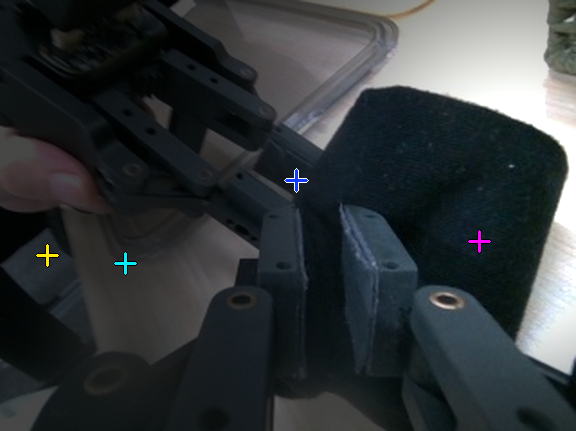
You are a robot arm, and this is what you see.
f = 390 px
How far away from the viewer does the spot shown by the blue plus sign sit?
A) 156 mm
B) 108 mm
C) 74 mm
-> A
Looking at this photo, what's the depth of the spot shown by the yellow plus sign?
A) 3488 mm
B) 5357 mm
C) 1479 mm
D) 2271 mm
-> C
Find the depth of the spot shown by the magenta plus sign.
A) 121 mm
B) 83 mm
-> B
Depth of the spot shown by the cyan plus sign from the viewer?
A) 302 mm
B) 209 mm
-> B
